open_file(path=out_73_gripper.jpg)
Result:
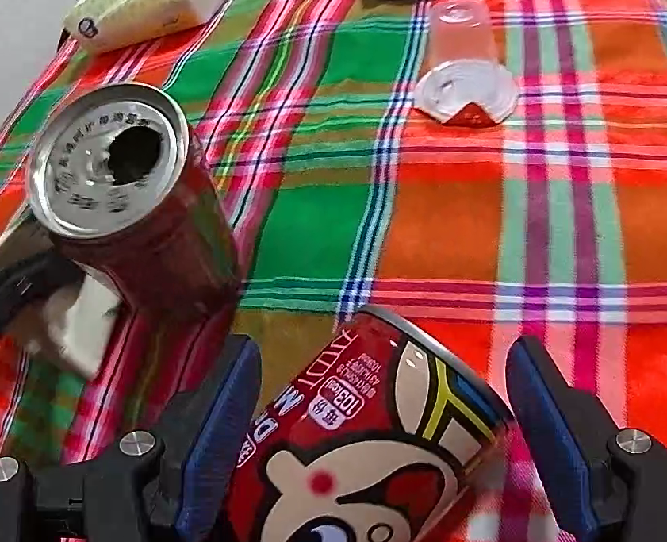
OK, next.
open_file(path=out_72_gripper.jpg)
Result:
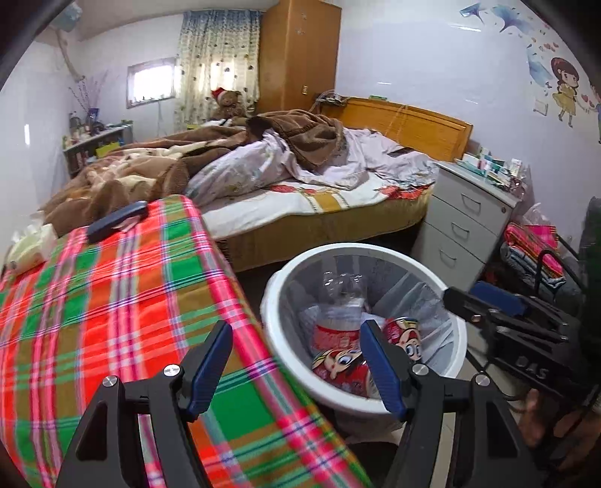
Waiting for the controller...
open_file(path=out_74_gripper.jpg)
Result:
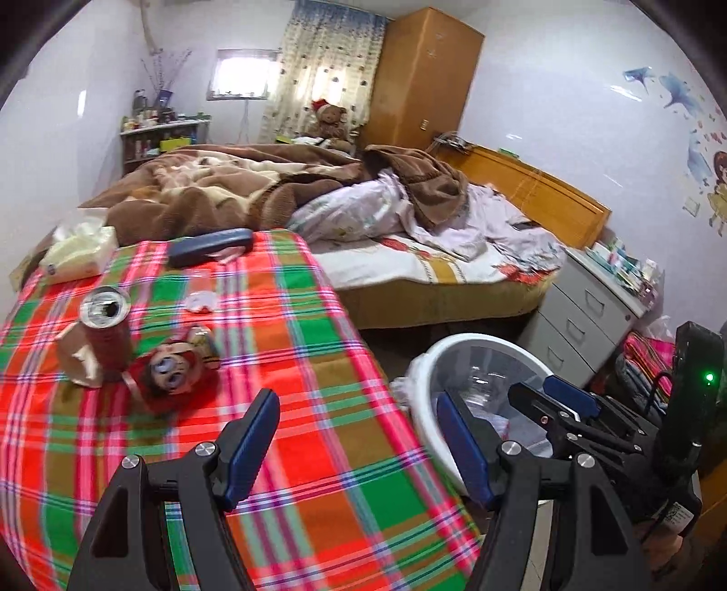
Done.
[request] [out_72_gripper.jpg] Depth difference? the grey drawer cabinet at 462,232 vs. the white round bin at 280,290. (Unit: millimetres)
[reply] approx. 544 mm
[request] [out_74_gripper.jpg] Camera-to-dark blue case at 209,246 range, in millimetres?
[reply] approx. 359 mm
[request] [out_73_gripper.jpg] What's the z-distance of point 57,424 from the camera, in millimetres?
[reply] approx. 177 mm
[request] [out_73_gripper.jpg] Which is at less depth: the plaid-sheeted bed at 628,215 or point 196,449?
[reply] point 196,449
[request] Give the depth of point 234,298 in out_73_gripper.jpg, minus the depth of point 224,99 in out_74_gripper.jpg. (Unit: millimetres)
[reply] -1473 mm
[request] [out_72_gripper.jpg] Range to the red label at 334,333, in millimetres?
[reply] approx. 258 mm
